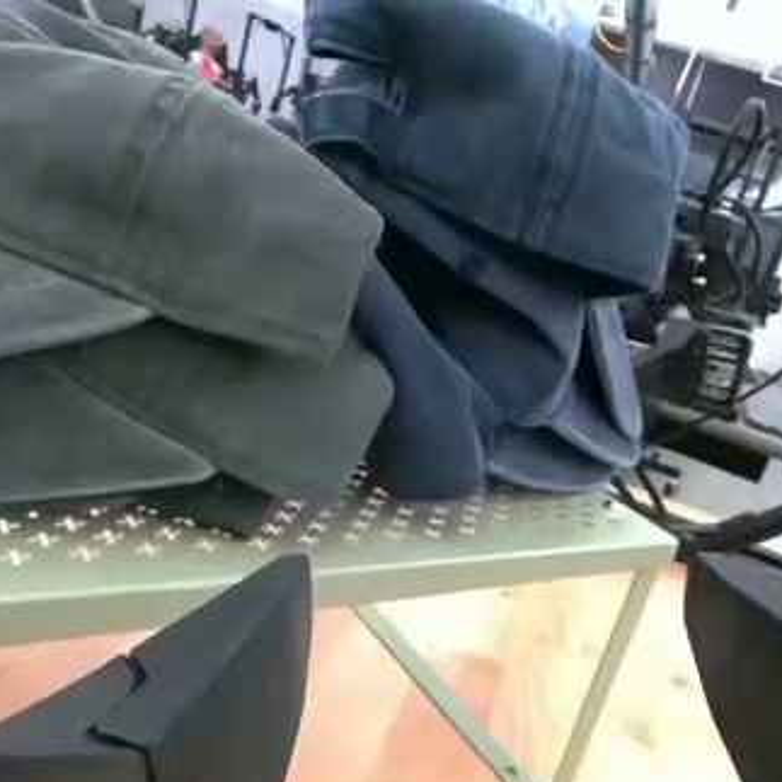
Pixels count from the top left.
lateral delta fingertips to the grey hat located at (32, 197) Around 10.2 cm left.
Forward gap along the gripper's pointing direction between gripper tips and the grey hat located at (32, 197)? Around 9.5 cm forward.
